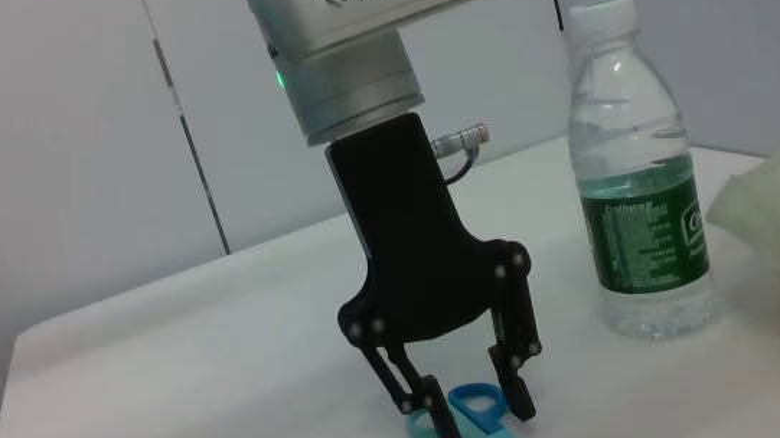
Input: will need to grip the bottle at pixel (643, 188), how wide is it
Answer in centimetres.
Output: around 5.7 centimetres
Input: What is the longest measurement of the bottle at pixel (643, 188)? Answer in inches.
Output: around 7.0 inches
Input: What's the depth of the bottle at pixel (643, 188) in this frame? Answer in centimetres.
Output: around 43.8 centimetres
